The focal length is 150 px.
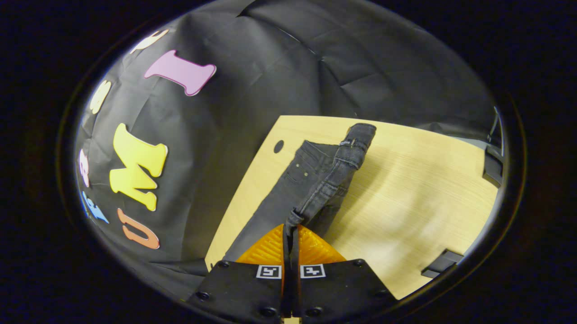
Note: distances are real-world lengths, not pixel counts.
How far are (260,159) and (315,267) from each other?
547mm

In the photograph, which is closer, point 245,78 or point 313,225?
point 313,225

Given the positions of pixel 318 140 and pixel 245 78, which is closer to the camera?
pixel 318 140

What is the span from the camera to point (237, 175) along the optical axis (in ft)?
2.003

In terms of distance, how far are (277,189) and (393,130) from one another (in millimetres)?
327

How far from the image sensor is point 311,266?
6.2cm

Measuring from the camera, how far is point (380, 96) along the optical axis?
0.612m

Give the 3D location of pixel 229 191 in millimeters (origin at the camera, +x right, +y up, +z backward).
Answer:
(-272, -133, -613)

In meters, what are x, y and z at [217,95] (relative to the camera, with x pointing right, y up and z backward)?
(-0.271, 0.303, -0.437)

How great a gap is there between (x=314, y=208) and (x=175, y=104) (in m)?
0.569

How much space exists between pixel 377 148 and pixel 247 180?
0.501 m

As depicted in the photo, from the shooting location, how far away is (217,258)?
1.667 ft

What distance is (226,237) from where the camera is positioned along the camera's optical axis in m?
0.531

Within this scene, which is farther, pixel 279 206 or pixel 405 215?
pixel 279 206

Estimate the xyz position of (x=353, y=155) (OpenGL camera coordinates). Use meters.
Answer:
(0.060, 0.011, -0.124)

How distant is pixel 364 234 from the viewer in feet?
0.599

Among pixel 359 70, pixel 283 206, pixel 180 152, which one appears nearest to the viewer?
pixel 283 206

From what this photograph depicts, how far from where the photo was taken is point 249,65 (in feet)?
1.461

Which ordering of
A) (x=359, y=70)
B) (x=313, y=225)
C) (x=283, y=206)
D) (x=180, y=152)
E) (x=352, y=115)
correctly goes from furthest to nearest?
1. (x=352, y=115)
2. (x=359, y=70)
3. (x=180, y=152)
4. (x=283, y=206)
5. (x=313, y=225)

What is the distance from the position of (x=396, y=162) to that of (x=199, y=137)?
1.902 ft

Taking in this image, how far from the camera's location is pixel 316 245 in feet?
0.311

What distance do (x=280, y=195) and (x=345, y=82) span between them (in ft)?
2.467

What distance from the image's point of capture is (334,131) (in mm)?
339
